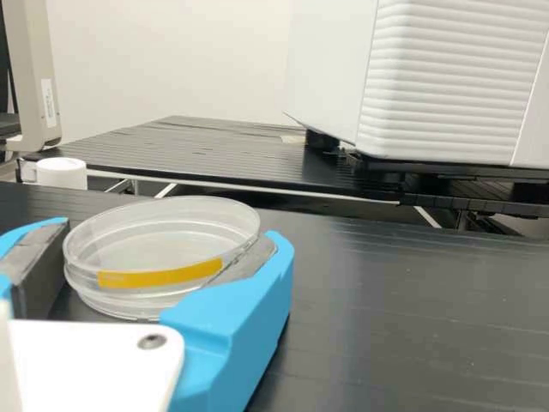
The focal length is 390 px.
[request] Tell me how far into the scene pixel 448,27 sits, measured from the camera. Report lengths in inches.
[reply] Pixel 448,27 sits about 11.0 inches away.
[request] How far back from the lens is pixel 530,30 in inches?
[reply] It's about 11.3 inches away.
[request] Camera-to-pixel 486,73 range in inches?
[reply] It's roughly 11.6 inches from the lens.
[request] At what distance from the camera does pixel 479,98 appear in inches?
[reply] I'd estimate 11.9 inches.
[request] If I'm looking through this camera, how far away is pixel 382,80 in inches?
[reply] I'd say 11.4 inches.
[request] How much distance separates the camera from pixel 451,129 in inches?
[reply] 12.3 inches, roughly.
